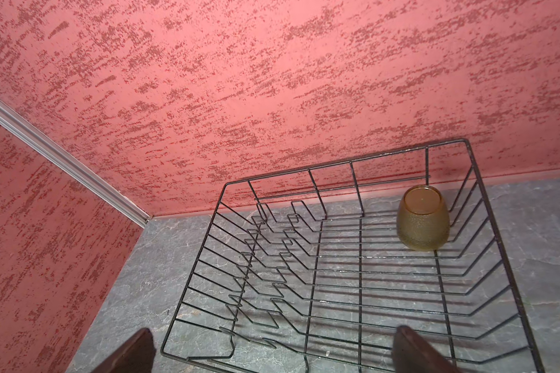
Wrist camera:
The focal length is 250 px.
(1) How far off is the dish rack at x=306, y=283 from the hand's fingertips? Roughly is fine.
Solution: That's about 39 centimeters.
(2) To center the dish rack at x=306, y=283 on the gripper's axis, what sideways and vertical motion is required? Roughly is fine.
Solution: It's 7 centimeters to the right and 25 centimeters down in the gripper's frame.
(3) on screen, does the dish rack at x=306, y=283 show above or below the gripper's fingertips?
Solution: In the picture, the dish rack at x=306, y=283 is above the gripper's fingertips.
